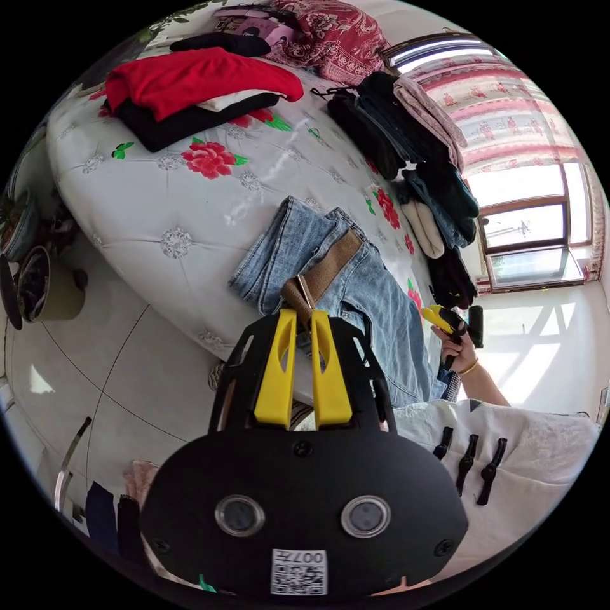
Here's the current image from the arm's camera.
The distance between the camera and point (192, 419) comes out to 73.6 cm.
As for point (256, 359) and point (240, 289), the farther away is point (240, 289).
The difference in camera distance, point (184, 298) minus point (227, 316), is -2.5 cm.
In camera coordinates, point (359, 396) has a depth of 6.7 cm.
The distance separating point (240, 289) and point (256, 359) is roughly 12.0 cm.
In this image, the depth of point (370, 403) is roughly 6.4 cm.
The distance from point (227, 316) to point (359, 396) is 15.9 cm.
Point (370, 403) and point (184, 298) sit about 18.1 cm from each other.
